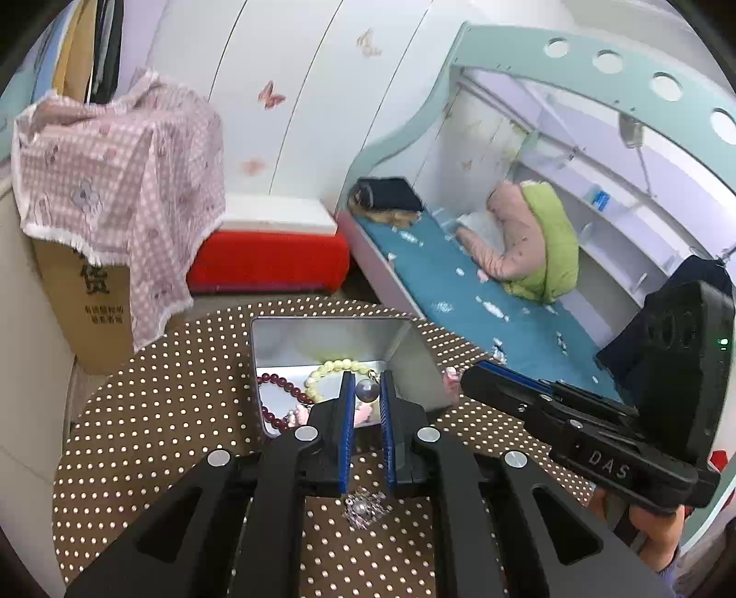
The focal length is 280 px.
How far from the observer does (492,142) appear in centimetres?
152.5

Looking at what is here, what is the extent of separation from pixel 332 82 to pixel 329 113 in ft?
0.548

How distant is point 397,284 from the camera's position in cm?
106.5

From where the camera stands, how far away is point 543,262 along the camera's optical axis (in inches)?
47.92

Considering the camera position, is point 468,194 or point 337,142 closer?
point 337,142

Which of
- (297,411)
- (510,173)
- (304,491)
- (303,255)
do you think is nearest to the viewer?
(304,491)

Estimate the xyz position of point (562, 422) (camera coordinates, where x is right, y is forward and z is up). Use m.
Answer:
(0.085, 0.096, -0.050)

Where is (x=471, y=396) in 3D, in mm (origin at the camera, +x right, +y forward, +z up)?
(57, 147, -49)

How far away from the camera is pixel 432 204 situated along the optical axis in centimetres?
175.5

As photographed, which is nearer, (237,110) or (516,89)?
(237,110)

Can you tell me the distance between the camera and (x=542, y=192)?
1.244 m

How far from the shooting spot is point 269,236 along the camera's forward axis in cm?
108.4

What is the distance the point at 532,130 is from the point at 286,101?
1.677 meters

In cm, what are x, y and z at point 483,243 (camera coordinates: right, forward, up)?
(61.4, 141.1, 34.9)

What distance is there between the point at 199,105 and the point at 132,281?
26.35 inches

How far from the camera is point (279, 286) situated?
127.1cm

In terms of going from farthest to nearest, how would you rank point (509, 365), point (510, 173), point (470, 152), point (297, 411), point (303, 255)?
point (510, 173) → point (470, 152) → point (303, 255) → point (509, 365) → point (297, 411)

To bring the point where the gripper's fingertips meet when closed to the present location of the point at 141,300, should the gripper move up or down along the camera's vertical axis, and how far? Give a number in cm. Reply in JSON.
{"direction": "up", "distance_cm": 5.2}

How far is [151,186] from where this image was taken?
0.413 m

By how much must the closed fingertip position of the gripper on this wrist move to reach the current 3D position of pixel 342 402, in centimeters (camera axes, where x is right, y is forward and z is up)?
(-0.9, -3.3, 0.1)

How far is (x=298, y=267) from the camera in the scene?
49.09 inches

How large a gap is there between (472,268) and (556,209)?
0.612 m

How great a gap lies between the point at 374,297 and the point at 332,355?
1176mm

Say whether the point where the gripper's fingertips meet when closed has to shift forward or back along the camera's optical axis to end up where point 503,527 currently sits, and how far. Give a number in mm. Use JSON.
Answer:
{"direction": "back", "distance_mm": 82}

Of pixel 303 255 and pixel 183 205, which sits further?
pixel 303 255

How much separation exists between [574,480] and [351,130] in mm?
1515

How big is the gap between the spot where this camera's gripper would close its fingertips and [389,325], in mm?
131
